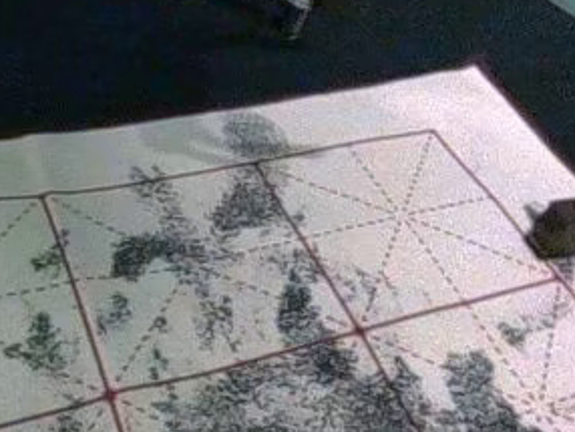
Query: Of the two, the spot at pixel [212, 109] and the spot at pixel [23, 346], which is closest to the camera?
Result: The spot at pixel [23, 346].
Query: camera to the spot at pixel [41, 406] distance pls
No need to be exact.
Result: Estimated at 10 inches.
Query: depth of the spot at pixel [515, 408]
No need to be exact.
Result: Estimated at 12 inches.
